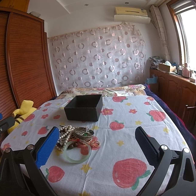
> Can you see whether the surface at x=136, y=77 or the surface at x=57, y=150 is farther from the camera?
The surface at x=136, y=77
> Which sits further from the lens, the surface at x=65, y=58 or the surface at x=133, y=132?
The surface at x=65, y=58
> Estimate the distance from the camera to the surface at x=121, y=51.
6.2 ft
> What's the camera depth reading for the surface at x=145, y=39?
5.6 ft
